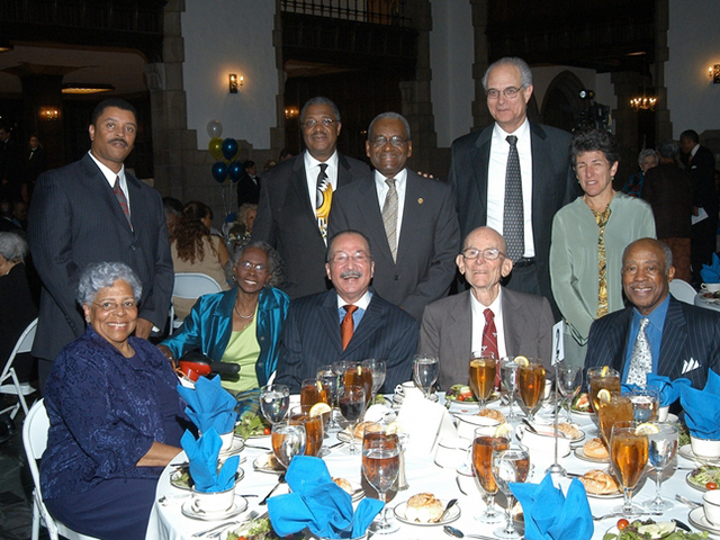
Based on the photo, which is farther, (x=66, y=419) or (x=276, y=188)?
(x=276, y=188)

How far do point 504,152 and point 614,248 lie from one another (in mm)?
699

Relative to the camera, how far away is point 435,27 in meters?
15.3

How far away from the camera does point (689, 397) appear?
197cm

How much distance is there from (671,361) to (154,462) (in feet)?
5.95

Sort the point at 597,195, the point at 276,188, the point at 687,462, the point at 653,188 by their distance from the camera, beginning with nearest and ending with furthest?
the point at 687,462, the point at 597,195, the point at 276,188, the point at 653,188

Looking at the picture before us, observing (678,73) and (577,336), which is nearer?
(577,336)

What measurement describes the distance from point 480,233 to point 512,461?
1600mm

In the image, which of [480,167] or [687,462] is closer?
[687,462]

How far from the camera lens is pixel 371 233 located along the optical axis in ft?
12.3

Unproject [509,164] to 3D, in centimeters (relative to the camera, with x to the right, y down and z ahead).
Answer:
(72, -51, 362)

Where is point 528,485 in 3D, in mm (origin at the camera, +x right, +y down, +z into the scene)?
(320, 410, 1426)

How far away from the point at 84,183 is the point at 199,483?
2034 mm

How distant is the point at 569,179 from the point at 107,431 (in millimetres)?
2449

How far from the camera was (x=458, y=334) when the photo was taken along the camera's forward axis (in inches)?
119

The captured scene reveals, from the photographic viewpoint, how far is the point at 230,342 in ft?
12.1

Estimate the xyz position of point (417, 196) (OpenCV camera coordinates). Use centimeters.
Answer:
(29, -37, 375)

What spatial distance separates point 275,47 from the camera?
13.0m

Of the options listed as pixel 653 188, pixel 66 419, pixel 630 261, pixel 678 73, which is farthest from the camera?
pixel 678 73

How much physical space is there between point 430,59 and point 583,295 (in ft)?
41.2

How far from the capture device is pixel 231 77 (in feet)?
41.0

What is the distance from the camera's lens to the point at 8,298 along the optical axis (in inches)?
185

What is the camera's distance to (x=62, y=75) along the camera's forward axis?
1684 cm
